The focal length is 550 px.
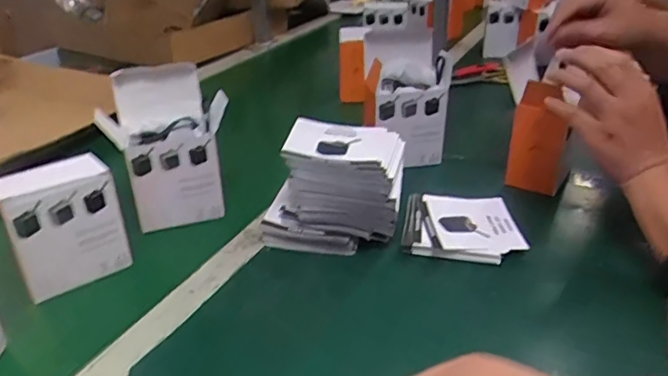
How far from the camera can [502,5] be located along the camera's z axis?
3.610ft

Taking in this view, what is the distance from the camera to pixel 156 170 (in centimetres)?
60.8

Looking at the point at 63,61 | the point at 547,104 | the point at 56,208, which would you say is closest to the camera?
the point at 56,208

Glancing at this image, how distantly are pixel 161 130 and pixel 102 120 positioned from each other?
6.8 centimetres

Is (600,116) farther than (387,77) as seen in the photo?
No

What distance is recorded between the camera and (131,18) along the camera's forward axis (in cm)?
112.2

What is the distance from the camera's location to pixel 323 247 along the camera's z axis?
1.956 feet

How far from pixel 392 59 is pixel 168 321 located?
1.429 feet

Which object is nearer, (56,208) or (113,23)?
(56,208)

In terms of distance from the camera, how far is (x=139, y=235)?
0.633 metres

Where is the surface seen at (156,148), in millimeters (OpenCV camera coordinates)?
(-196, -44, 609)

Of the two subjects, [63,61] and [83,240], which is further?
[63,61]

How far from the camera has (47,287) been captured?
1.759ft

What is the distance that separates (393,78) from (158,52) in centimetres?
59.9

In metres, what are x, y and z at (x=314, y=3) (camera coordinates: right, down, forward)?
(-0.054, -0.494, 1.479)

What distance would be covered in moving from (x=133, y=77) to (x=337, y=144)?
0.244m

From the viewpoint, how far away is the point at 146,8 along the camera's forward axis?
108.9 cm

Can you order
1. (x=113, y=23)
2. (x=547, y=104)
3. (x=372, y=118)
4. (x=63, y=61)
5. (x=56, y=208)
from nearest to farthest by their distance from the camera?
(x=56, y=208) → (x=547, y=104) → (x=372, y=118) → (x=113, y=23) → (x=63, y=61)

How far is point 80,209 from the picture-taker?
52.8 centimetres

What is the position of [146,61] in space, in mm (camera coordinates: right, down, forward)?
(-398, -268, 1171)

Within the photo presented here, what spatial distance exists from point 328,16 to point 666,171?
117.2 centimetres

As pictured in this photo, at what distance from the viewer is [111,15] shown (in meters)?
1.143

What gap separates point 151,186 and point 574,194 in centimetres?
50.7
